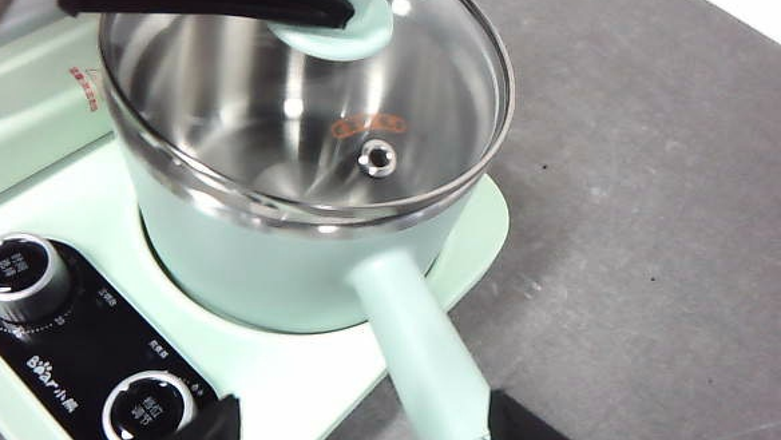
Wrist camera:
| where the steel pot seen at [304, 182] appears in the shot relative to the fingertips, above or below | above |
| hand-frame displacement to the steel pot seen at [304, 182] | left by 28 millimeters / up by 8 millimeters / forward by 170 millimeters |
